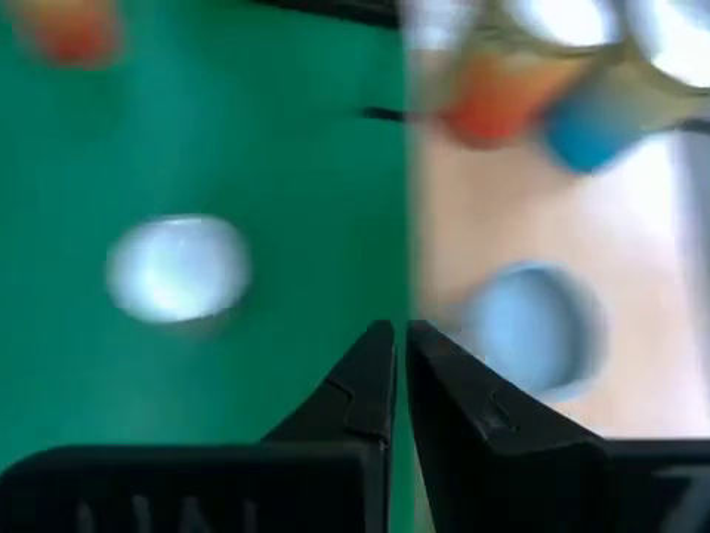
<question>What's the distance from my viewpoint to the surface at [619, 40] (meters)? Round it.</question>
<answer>I'd say 0.22 meters.</answer>
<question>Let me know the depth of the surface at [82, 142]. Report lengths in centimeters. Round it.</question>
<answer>The camera is 40 centimeters from the surface at [82, 142].</answer>
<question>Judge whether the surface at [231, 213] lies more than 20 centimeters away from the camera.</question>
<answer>Yes</answer>
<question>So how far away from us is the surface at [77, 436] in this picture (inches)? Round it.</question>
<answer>About 13 inches from the camera.</answer>
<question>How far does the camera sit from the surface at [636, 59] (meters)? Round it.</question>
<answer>Depth: 0.22 meters.</answer>
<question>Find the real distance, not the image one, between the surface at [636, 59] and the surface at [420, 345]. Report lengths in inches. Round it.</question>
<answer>Roughly 8 inches.</answer>
